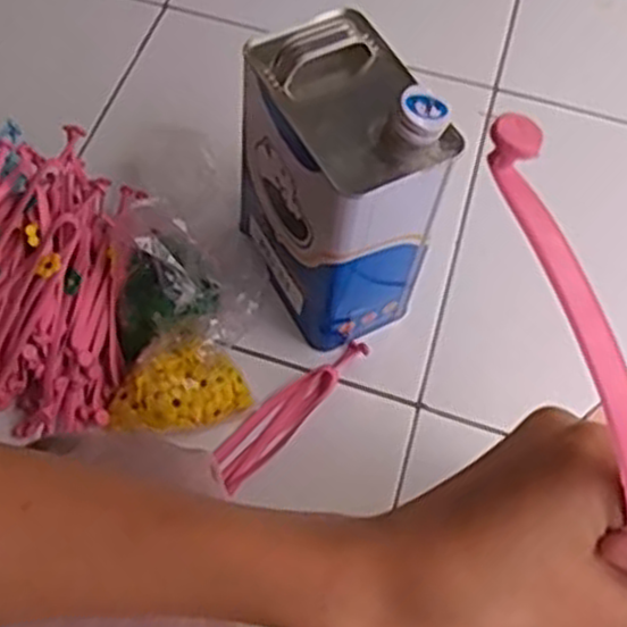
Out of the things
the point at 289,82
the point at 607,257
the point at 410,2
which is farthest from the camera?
the point at 410,2

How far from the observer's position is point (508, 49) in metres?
0.969

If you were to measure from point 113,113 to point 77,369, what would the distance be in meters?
0.328

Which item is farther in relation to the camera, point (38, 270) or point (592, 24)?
point (592, 24)

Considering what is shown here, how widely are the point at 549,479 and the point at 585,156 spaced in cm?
75.8

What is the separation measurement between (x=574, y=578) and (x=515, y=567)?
18 mm

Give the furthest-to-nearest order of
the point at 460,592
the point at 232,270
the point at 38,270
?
the point at 232,270 → the point at 38,270 → the point at 460,592

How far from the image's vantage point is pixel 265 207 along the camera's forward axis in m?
0.715

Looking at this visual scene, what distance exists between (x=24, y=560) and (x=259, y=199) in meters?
0.497

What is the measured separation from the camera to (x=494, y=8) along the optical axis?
3.864 ft

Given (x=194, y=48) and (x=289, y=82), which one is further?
(x=194, y=48)

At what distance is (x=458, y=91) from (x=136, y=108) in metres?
0.348

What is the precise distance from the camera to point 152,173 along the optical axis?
817 mm

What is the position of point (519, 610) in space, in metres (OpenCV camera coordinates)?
(0.055, 0.079, 0.242)

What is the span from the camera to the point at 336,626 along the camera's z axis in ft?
0.798

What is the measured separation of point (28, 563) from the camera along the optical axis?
0.826 feet

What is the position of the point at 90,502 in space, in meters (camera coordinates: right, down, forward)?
(-0.066, 0.055, 0.253)

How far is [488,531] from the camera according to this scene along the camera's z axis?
24.2 cm

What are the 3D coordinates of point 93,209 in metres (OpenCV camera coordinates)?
(-0.191, -0.090, 0.726)

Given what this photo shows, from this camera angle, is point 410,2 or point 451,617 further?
point 410,2

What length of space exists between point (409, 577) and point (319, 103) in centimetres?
46.0

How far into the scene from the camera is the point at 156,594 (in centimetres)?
25.3

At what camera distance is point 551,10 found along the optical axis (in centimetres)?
100.4
